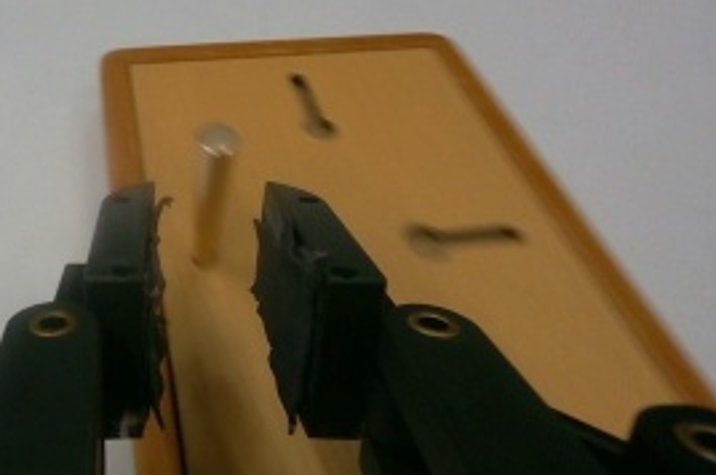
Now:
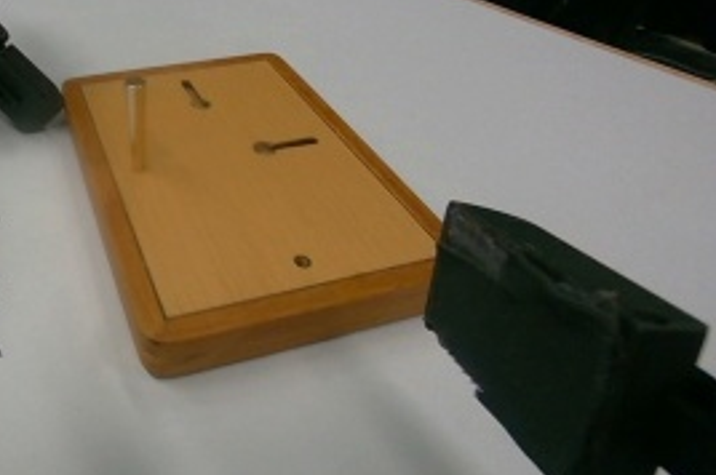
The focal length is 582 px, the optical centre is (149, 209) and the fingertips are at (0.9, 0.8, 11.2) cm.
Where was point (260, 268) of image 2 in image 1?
out of view
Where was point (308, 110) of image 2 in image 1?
[502, 163]
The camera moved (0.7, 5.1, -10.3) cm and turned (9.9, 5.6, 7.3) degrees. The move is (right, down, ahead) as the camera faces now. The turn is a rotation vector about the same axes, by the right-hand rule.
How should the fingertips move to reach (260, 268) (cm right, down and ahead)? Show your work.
In image 1: out of view, so can't triangulate
Depth: about 19.7 cm
Right of the camera = (x - centre x) * depth / focal length = (260 - 149) * 19.7 / 582 = 3.8 cm
Down from the camera = (y - centre y) * depth / focal length = (268 - 209) * 19.7 / 582 = 2.0 cm
From the fingertips = (right, down, depth) - fingertips = (3.8, 2.0, 19.7) - (0.9, 0.8, 11.2) = (2.9, 1.2, 8.5) cm
Between the fingers? no
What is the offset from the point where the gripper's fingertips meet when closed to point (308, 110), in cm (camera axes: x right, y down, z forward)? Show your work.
In image 1: (502, 163)
Lens distortion: small
With the camera's turn undone = (502, 163) rotated by (-9.9, -5.6, -7.3) degrees = (425, 225)
Shift in x = 425 - 308 = 117 px
Pixels from centre = 425 - 149 = 276 px
Depth = (focal length * move right - pixels from centre * move ahead) / shift = (582 * 0.7 - 276 * (-10.3)) / 117 = (407.4 - (-2842.8)) / 117 = 3250.2 / 117 = 27.8 cm
Right of the camera = (x - centre x) * depth / focal length = (308 - 149) * 27.8 / 582 = 7.6 cm
Down from the camera = (y - centre y) * depth / focal length = (110 - 209) * 27.8 / 582 = -4.7 cm
From the fingertips = (right, down, depth) - fingertips = (7.6, -4.7, 27.8) - (0.9, 0.8, 11.2) = (6.7, -5.5, 16.6) cm
Between the fingers? no
